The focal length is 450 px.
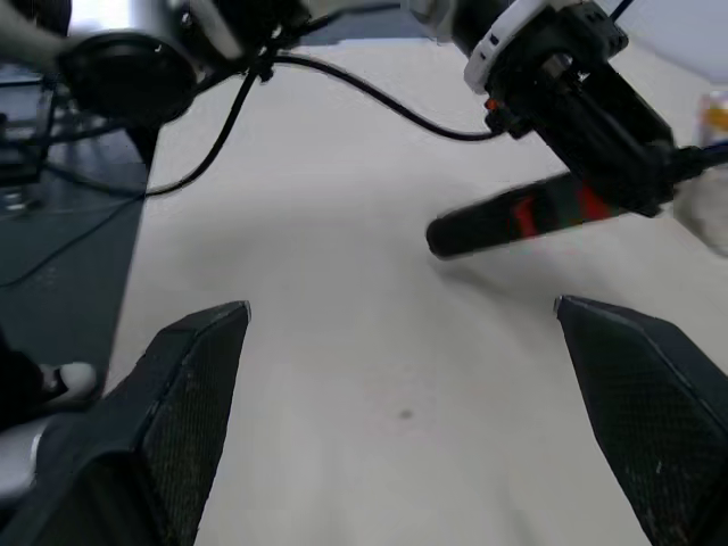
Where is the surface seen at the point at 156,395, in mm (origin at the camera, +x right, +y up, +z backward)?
(-28, -17, -62)

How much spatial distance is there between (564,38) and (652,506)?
19.3 cm

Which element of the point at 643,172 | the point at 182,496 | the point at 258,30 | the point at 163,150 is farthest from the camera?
the point at 163,150

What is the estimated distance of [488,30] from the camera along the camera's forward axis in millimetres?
220

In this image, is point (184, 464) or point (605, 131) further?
point (605, 131)

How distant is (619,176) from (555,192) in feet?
0.139

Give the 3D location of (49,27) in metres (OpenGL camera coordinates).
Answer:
(-0.148, 0.118, -0.212)

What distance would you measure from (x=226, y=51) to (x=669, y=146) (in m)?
0.231

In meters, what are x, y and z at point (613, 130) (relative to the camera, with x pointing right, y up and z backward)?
(0.113, 0.064, -0.198)

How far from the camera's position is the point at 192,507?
0.069 meters

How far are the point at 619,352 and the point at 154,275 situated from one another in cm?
31.1

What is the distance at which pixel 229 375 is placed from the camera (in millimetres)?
88

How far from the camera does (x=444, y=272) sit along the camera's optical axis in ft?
1.081

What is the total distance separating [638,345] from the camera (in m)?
0.073

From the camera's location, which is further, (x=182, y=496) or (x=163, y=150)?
(x=163, y=150)

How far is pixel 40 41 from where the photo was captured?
0.212m

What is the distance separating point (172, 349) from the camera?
0.235 ft

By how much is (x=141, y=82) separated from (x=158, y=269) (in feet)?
0.457

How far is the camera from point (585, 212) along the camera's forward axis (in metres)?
0.231

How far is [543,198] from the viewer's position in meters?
0.247

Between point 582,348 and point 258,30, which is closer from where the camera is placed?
point 582,348

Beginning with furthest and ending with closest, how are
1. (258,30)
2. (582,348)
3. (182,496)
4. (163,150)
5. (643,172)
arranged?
(163,150), (258,30), (643,172), (582,348), (182,496)
